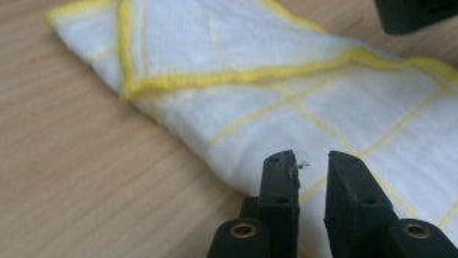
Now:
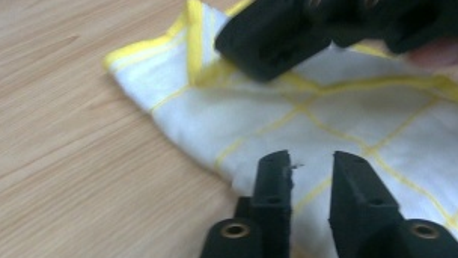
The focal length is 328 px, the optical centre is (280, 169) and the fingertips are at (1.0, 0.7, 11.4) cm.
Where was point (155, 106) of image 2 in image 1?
[96, 57]
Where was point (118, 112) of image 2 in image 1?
[59, 64]
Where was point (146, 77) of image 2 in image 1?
[88, 32]
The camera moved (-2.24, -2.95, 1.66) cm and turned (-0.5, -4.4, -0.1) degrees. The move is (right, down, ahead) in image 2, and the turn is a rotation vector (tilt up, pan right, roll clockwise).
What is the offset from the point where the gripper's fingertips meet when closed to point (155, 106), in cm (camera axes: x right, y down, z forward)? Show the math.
Same point in image 1: (96, 57)
Lens distortion: small
With the camera's turn undone = (96, 57) rotated by (0.5, 4.4, 0.1) degrees = (128, 58)
Disparity in y = 58 - 106 = -48 px
Pixels from centre = 58 - 169 = -111 px
Depth = (focal length × move down - pixels from centre × move ahead) / disparity = (328 × (-2.95) - (-111) × 1.66) / (-48) = (-967.6 - (-184.26)) / (-48) = -783.34 / (-48) = 16.3 cm
Right of the camera = (x - centre x) × depth / focal length = (155 - 280) × 16.3 / 328 = -6.2 cm
Down from the camera = (y - centre y) × depth / focal length = (106 - 169) × 16.3 / 328 = -3.1 cm
Offset = (right, down, depth) - fingertips = (-6.2, -3.1, 16.3) - (1.0, 0.7, 11.4) = (-7.2, -3.8, 4.9) cm
Between the fingers? no
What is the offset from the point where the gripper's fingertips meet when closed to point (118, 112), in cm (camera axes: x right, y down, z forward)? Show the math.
Same point in image 1: (59, 64)
Lens distortion: small
With the camera's turn undone = (59, 64) rotated by (0.5, 4.4, 0.1) degrees = (94, 65)
Disparity in y = 65 - 112 = -47 px
Pixels from centre = 65 - 169 = -104 px
Depth = (focal length × move down - pixels from centre × move ahead) / disparity = (328 × (-2.95) - (-104) × 1.66) / (-47) = (-967.6 - (-172.64)) / (-47) = -794.96 / (-47) = 16.9 cm
Right of the camera = (x - centre x) × depth / focal length = (118 - 280) × 16.9 / 328 = -8.3 cm
Down from the camera = (y - centre y) × depth / focal length = (112 - 169) × 16.9 / 328 = -2.9 cm
Offset = (right, down, depth) - fingertips = (-8.3, -2.9, 16.9) - (1.0, 0.7, 11.4) = (-9.3, -3.6, 5.5) cm
Between the fingers? no
